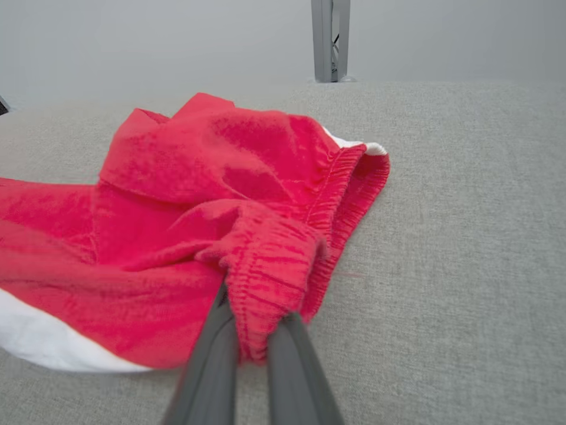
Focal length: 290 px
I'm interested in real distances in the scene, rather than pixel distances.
[request] How far is the spot at pixel <390, 289> away from the spot at pixel <560, 339>?
[reply] roughly 3.2 inches
[request] what is distance of the spot at pixel <160, 74> to the camera
[reply] roughly 27.2 inches
[request] What's the camera's distance to the spot at pixel <353, 117>?
[reply] roughly 11.7 inches
